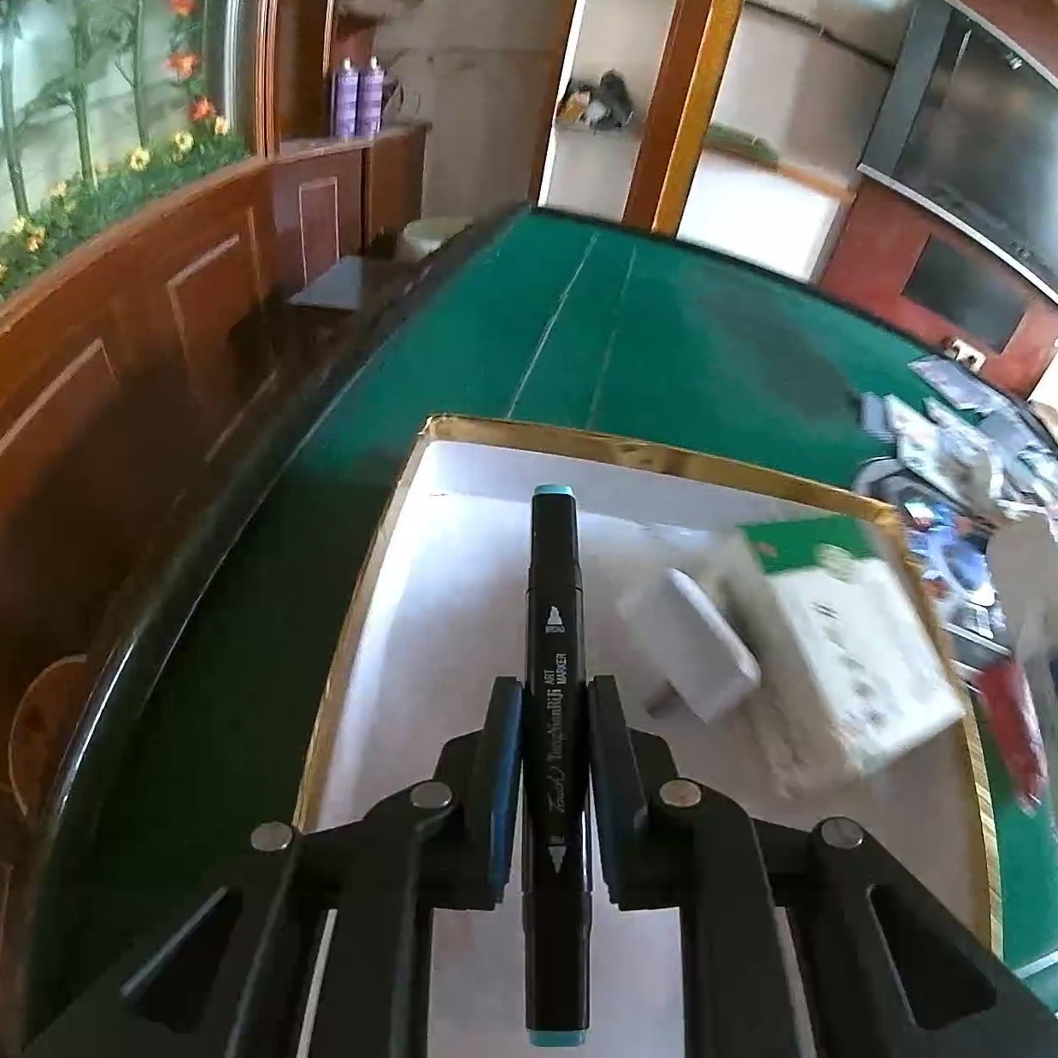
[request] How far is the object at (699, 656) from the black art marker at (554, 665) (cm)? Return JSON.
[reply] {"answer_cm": 6.3}
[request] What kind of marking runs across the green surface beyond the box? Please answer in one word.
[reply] Lines
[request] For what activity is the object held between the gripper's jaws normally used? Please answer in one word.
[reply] Drawing
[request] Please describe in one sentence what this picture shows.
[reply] A two-jawed gripper holds a black marker above a white, gold-rimmed box containing a few items, which rests on a green-topped table in a wood-panelled room.
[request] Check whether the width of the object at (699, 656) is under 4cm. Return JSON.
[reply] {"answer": true}
